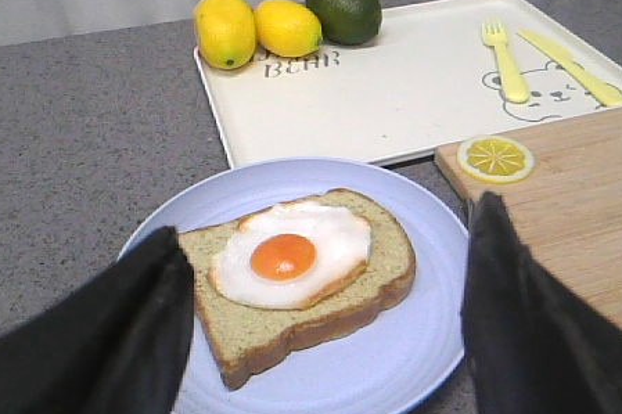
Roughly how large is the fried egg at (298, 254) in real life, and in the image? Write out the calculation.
Physical size ≈ 9.4 cm
Opposite edges: (216, 254), (367, 254)
Size in pixels = 367 − 216 = 151 px
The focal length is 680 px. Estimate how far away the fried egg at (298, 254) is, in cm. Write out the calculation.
Depth = focal length × physical size / size in pixels = 680 × 9.4 / 151 = 42.3 cm
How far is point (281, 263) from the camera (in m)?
0.411
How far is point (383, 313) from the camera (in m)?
0.419
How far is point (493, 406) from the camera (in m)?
0.101
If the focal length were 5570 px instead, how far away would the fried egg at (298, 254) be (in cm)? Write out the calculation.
Depth = focal length × physical size / size in pixels = 5570 × 9.4 / 151 = 346.7 cm
